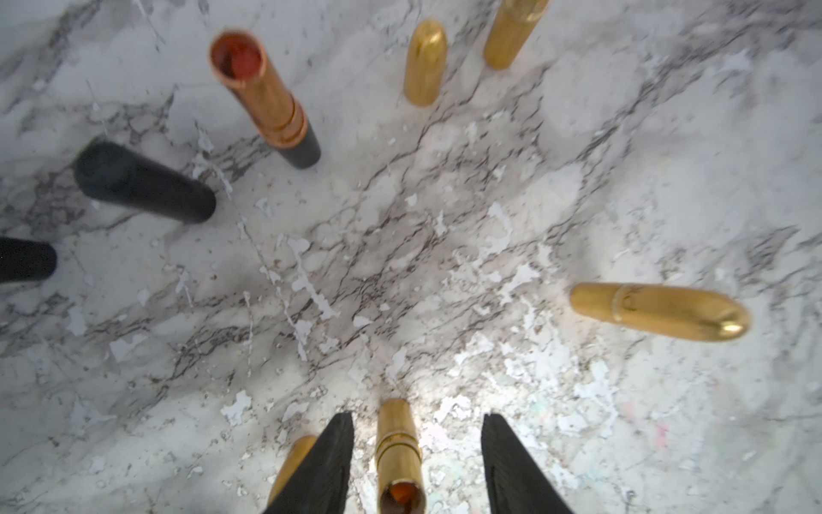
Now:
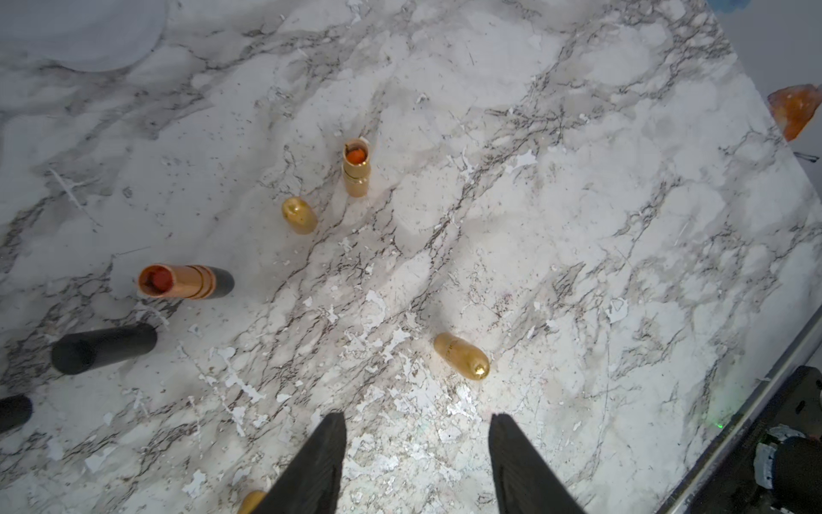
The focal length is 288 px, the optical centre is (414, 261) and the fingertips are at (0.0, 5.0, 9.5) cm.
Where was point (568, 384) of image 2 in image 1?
[746, 395]
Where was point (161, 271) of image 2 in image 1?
[246, 52]
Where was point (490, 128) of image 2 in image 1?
[693, 8]
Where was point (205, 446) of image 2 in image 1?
[255, 362]
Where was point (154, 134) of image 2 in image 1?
out of view
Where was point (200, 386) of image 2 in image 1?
[260, 282]
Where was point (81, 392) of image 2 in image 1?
[115, 256]
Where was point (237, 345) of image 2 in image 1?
[313, 239]
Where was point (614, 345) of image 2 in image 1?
[820, 354]
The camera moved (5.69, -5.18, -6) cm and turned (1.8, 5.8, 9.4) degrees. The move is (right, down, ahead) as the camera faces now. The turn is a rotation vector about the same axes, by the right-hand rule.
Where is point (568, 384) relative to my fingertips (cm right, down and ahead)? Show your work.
Match in image 1: (746, 395)
Lens distortion: small
With the camera's turn undone = (746, 395) rotated by (-1.8, -5.8, -9.4) degrees = (704, 343)
Disparity in x = 704 - 568 = 136 px
Pixels from centre = 704 - 414 = 290 px
Depth = (focal length × move right - pixels from centre × move ahead) / disparity = (288 × 5.69 - 290 × (-6)) / 136 = (1638.72 - (-1740)) / 136 = 3378.72 / 136 = 24.8 cm
Right of the camera ≈ 13.2 cm
Down from the camera ≈ 9.9 cm
Offset = (right, down, depth) - fingertips = (13.2, 9.9, 24.8) - (0.0, 5.0, 9.5) = (13.2, 4.9, 15.3) cm
Between the fingers? no
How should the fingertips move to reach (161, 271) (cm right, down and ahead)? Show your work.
Match in image 1: (246, 52)
Lens distortion: small
With the camera's turn undone = (246, 52) rotated by (-1.8, -5.8, -9.4) degrees = (175, 85)
Disparity in y = 85 - 271 = -186 px
Pixels from centre = 85 - 261 = -176 px
Depth = (focal length × move down - pixels from centre × move ahead) / disparity = (288 × (-5.18) - (-176) × (-6)) / (-186) = (-1491.84 - 1056) / (-186) = -2547.84 / (-186) = 13.7 cm
Right of the camera = (x - centre x) × depth / focal length = (161 - 414) × 13.7 / 288 = -12.0 cm
Down from the camera = (y - centre y) × depth / focal length = (271 - 261) × 13.7 / 288 = 0.5 cm
Offset = (right, down, depth) - fingertips = (-12.0, 0.5, 13.7) - (0.0, 5.0, 9.5) = (-12.0, -4.5, 4.2) cm
Between the fingers? no
